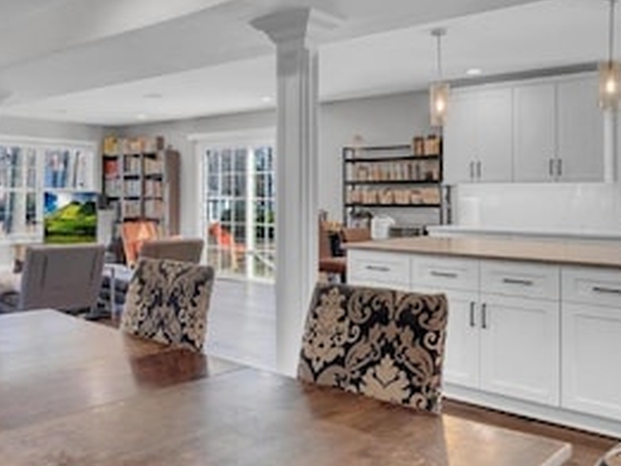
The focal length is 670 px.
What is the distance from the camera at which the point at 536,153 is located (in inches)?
264

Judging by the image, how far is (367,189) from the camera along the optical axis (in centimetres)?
809

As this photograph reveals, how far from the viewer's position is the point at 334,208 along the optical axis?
339 inches

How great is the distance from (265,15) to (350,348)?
183 centimetres

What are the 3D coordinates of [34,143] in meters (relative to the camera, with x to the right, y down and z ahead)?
(-4.26, -1.37, 9.74)

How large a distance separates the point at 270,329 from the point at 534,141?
2998 millimetres

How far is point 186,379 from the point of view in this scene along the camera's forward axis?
76.1 inches

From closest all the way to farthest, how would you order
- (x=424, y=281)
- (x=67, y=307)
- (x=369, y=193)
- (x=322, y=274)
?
(x=424, y=281) < (x=67, y=307) < (x=322, y=274) < (x=369, y=193)

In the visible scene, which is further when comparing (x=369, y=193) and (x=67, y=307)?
(x=369, y=193)

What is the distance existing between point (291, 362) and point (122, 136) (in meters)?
8.11

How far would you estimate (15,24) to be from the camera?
4200 mm

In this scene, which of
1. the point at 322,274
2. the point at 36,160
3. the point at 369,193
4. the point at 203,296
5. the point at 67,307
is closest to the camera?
the point at 203,296

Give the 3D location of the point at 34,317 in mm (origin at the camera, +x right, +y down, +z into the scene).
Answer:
(-1157, 354, 2674)

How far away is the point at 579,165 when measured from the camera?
6.53m

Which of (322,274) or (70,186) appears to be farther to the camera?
(70,186)

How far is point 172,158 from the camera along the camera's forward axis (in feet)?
33.0

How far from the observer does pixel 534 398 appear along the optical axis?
13.2 ft

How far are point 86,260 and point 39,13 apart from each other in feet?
7.41

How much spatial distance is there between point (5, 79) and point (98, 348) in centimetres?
342

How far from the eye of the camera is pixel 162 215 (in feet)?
33.1

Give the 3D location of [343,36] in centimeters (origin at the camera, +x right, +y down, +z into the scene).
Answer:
(15, -104, 360)

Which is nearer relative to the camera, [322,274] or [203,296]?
[203,296]

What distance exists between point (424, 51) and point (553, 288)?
8.56ft
